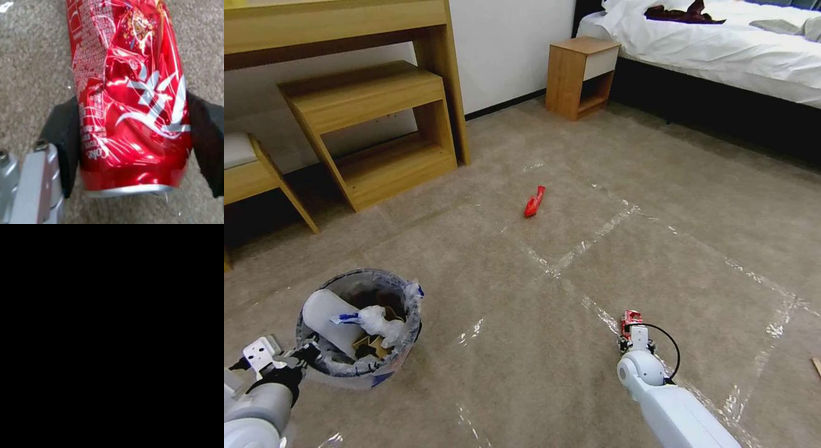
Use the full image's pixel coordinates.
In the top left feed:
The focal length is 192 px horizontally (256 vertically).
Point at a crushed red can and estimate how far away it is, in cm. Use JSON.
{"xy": [129, 80], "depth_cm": 10.6}
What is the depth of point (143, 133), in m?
0.102
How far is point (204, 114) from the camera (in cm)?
10.2
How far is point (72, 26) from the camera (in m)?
0.121
